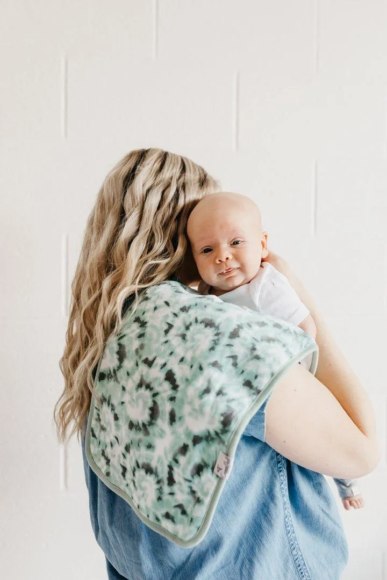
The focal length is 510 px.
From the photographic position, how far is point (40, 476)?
1.39 m

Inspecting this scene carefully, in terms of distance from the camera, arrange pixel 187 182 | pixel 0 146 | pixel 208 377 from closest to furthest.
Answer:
pixel 208 377 → pixel 187 182 → pixel 0 146

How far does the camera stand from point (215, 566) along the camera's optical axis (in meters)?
0.76

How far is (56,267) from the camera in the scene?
137cm

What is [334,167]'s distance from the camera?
4.90ft

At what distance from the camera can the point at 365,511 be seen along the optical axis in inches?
60.2

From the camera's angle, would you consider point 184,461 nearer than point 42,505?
Yes

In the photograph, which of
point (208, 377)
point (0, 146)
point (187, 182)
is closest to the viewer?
point (208, 377)

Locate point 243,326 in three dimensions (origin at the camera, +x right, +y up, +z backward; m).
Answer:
(0.07, -0.05, -0.70)

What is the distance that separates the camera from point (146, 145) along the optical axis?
1396mm

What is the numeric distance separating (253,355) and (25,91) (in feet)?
3.45

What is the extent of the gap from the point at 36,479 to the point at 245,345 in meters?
0.97

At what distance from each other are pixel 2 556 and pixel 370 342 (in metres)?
1.21

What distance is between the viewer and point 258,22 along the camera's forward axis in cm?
144

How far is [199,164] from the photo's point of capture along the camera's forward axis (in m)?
1.43

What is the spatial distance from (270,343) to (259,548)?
1.06 ft

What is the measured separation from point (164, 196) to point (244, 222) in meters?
0.16

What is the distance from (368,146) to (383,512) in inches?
43.6

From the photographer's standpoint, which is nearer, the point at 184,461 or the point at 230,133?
the point at 184,461

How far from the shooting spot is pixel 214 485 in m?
0.66

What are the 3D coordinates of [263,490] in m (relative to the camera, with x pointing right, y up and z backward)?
(0.11, -0.31, -0.78)

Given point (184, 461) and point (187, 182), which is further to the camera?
point (187, 182)

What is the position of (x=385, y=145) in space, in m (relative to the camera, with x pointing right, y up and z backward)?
(0.57, 0.43, -1.52)
